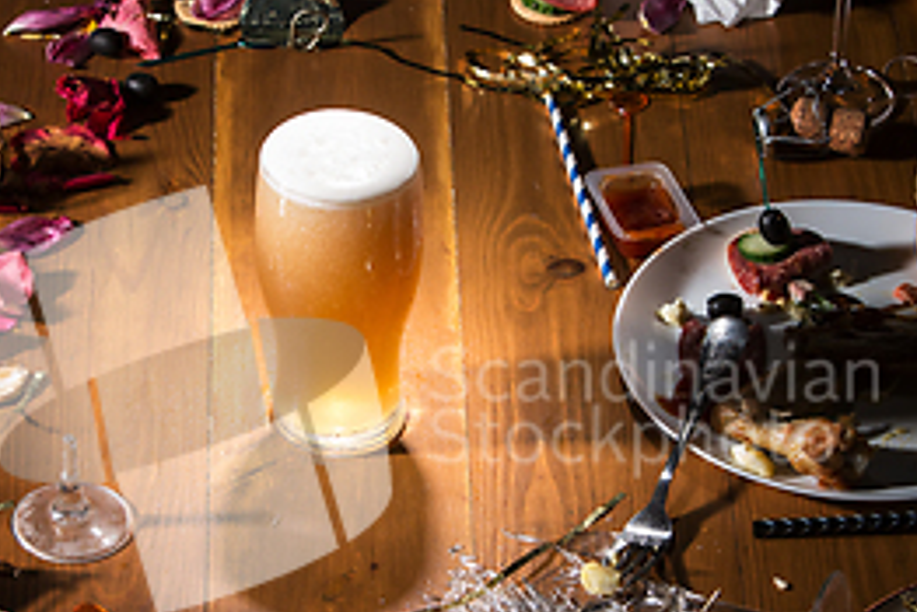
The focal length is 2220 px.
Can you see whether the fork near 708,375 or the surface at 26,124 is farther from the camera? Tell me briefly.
It's the surface at 26,124.
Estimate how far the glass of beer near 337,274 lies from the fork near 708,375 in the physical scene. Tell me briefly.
Close to 19.0 cm.
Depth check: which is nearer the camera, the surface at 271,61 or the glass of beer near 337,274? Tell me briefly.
That would be the glass of beer near 337,274.
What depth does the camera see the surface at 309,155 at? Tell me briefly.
That's 101.1 cm.
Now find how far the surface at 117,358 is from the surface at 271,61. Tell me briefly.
Just about 26.1 cm.
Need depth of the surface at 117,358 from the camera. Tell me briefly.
114.7 cm from the camera.
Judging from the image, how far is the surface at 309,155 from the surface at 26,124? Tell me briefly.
About 31.6 cm.
